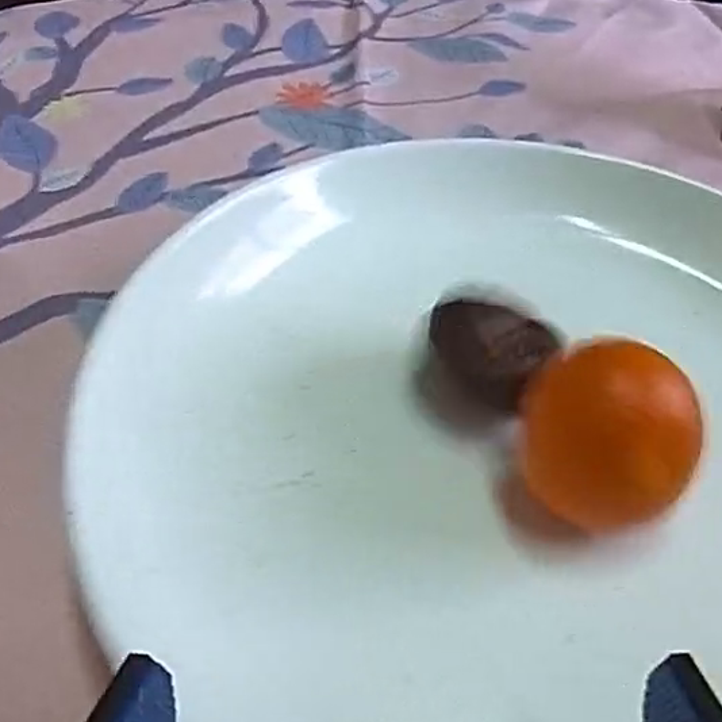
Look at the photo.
If I stand where the camera is, which way do I move my hand to go from the dark fruit near 490,348 to the mandarin near 610,452, left or right?
right
If you edit the photo so the dark fruit near 490,348 and the mandarin near 610,452 trade places, would the dark fruit near 490,348 then be on the right or left of the mandarin near 610,452?
right
A slot cut to match the width of the white plate near 407,683 is used for the mandarin near 610,452. Is the slot too wide or too narrow for it?
too wide
